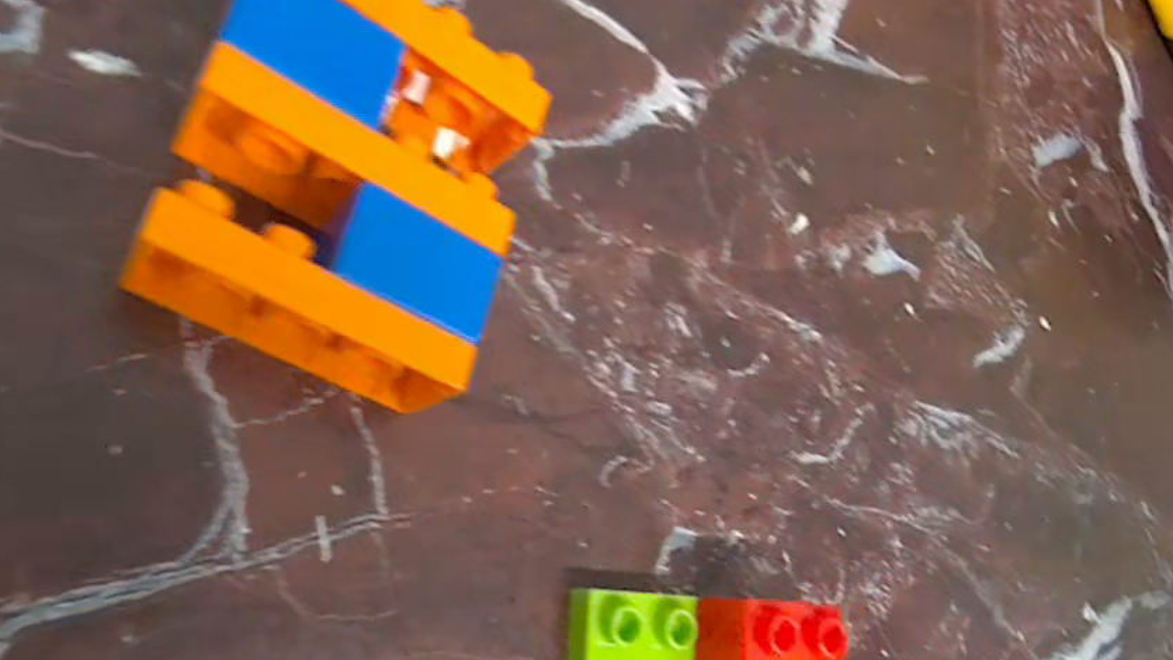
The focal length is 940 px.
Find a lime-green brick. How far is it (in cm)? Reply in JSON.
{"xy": [625, 631], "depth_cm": 22.7}
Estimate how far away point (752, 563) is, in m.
0.264
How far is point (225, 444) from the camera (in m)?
0.193
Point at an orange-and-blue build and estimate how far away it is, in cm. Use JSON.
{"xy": [354, 111], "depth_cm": 18.1}
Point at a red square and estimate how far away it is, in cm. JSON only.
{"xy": [767, 649], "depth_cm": 22.2}
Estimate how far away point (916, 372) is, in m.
0.307
